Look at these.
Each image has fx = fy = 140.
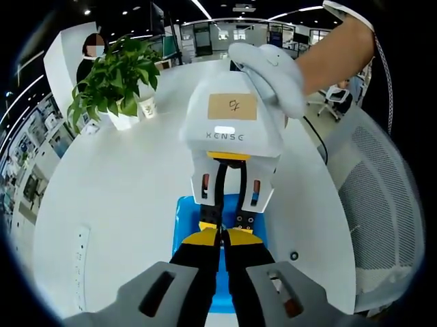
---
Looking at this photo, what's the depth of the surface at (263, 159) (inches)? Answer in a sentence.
The camera sees the surface at (263, 159) at a depth of 5.2 inches.
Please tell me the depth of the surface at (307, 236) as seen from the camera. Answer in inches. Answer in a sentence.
The distance between the lens and the surface at (307, 236) is 7.6 inches.
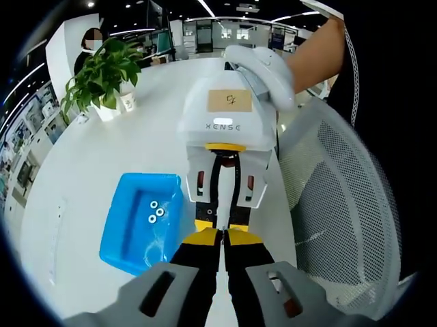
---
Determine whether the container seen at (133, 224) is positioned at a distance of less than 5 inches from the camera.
No.
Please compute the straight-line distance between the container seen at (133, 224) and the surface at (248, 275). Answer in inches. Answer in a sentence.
The distance from the container seen at (133, 224) to the surface at (248, 275) is 9.7 inches.
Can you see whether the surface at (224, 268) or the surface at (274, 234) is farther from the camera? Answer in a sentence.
Between the surface at (224, 268) and the surface at (274, 234), the more distant from the lens is the surface at (274, 234).
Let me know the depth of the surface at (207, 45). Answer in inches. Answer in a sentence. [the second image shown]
In camera coordinates, the surface at (207, 45) has a depth of 163.3 inches.
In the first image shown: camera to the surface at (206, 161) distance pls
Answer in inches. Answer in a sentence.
The z-distance from the camera to the surface at (206, 161) is 5.7 inches.
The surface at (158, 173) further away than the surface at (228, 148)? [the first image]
Yes.
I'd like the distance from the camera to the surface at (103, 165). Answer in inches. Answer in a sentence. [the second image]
The distance from the camera to the surface at (103, 165) is 12.0 inches.
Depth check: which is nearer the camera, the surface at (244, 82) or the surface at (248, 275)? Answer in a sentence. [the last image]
Looking at the surface at (244, 82) and the surface at (248, 275), what sits nearer the lens is the surface at (248, 275).
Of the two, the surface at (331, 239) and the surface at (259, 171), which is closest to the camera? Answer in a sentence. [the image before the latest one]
Checking the surface at (331, 239) against the surface at (259, 171), the one with less depth is the surface at (259, 171).
